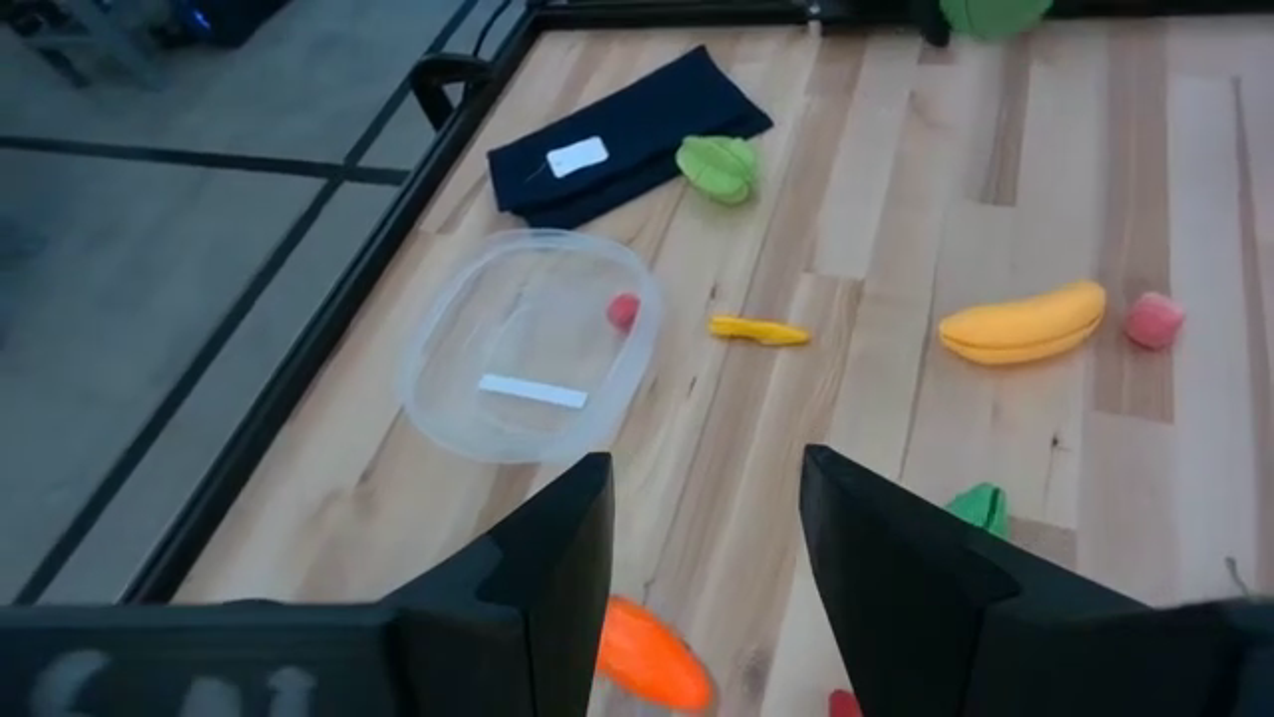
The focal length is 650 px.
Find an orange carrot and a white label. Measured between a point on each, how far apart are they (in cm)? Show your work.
Orange carrot: at (647, 660), depth ≈ 32.3 cm
White label: at (578, 156), depth ≈ 57.7 cm
Gap in the image plane ≈ 34.1 cm
Depth gap = 57.7 − 32.3 = 25.4 cm
Straight-line distance = √(gap in the image plane² + depth gap²) = √(34.1² + 25.4²) = 42.5 cm
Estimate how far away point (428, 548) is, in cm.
42.0
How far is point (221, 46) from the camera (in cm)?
304.1
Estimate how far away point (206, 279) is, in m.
2.096
